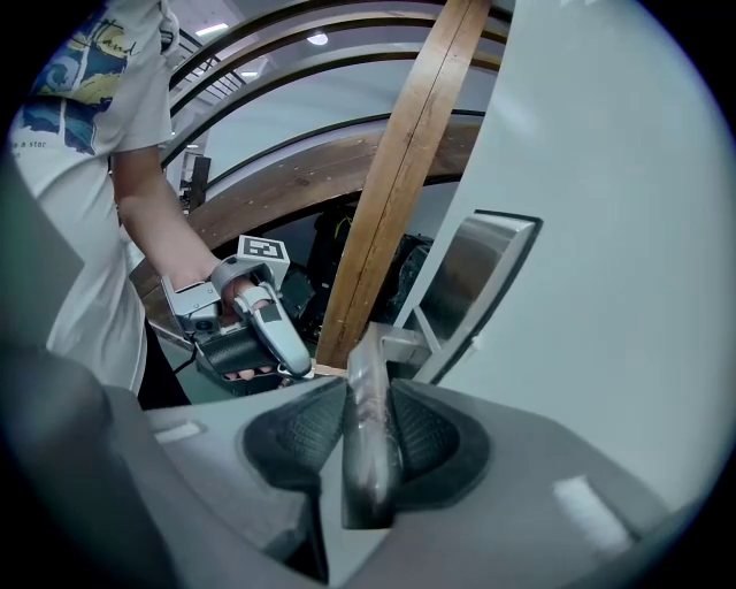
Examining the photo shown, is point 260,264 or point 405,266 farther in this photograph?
point 405,266

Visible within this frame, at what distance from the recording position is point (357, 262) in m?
0.505

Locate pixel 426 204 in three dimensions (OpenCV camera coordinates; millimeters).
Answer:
(497, -779, 1379)

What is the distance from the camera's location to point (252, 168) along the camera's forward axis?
0.459 meters

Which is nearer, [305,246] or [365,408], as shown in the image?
[365,408]

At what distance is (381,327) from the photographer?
0.142 metres

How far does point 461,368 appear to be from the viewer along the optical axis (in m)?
0.099

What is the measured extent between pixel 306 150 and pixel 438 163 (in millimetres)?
443

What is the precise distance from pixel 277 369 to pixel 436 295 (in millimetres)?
172

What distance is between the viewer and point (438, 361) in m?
0.115

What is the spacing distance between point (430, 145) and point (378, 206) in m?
0.223

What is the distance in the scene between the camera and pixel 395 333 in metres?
0.142

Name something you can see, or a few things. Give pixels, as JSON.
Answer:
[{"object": "handle", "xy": [366, 473]}]

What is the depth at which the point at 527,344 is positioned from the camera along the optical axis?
62 mm

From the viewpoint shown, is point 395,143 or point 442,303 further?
point 395,143

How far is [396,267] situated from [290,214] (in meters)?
0.706

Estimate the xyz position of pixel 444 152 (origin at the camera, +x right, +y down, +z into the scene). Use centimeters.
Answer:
(25.8, -48.4, 47.1)

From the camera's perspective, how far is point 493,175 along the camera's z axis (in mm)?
109
